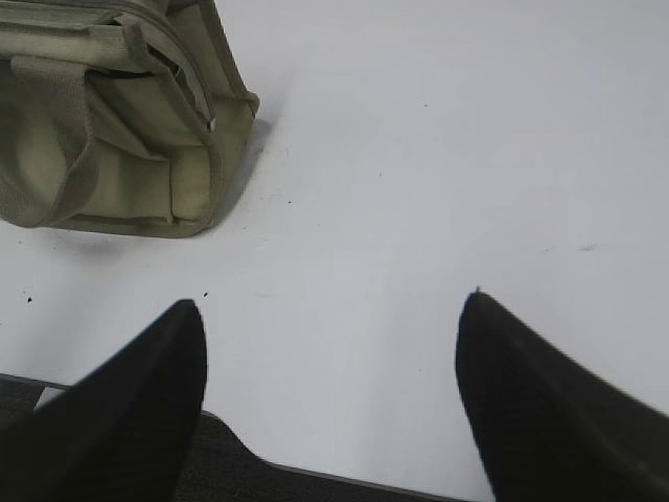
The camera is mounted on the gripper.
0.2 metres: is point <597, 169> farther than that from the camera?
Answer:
Yes.
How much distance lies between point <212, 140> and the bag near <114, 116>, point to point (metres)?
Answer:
0.078 metres.
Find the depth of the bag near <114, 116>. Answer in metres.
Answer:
0.371 metres.
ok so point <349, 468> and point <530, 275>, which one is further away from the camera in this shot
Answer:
Point <530, 275>.
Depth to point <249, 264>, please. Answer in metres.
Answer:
0.442 metres.
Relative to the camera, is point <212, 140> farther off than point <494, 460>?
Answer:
Yes.
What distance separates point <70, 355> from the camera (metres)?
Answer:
0.410 metres.
